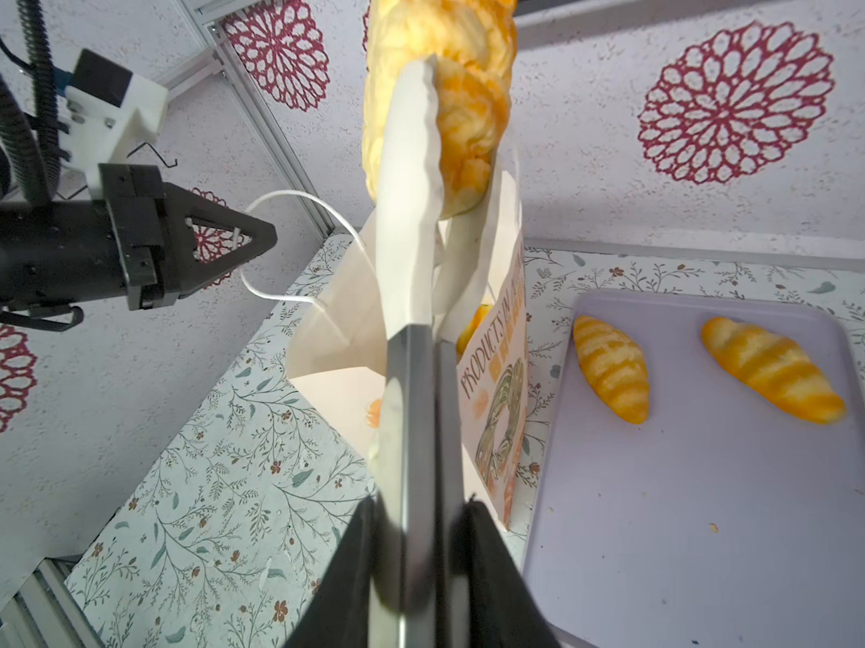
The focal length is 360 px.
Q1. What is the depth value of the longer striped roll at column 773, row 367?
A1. 361 mm

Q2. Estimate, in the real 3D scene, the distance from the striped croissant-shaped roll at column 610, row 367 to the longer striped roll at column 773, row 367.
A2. 148 mm

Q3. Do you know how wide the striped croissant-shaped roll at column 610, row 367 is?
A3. 67 mm

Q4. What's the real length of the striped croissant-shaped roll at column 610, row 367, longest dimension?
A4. 126 mm

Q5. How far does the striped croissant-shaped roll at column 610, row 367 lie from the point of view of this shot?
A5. 405 mm

